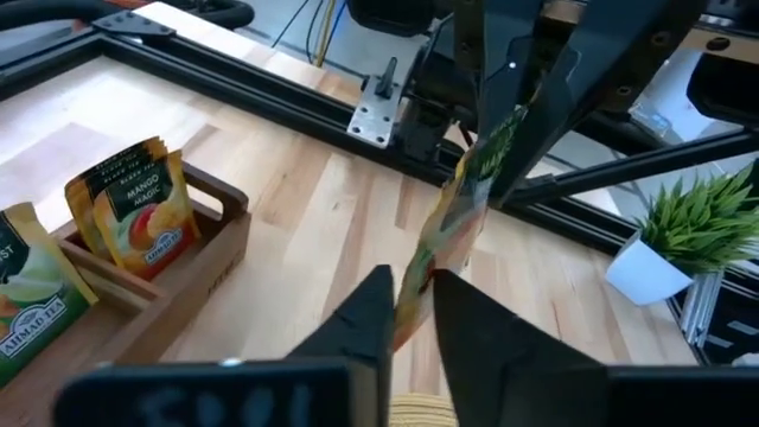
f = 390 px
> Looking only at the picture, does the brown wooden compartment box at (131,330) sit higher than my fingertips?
No.
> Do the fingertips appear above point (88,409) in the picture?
Yes.
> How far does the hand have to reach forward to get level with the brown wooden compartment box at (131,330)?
68 mm more.
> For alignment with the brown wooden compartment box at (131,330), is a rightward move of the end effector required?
no
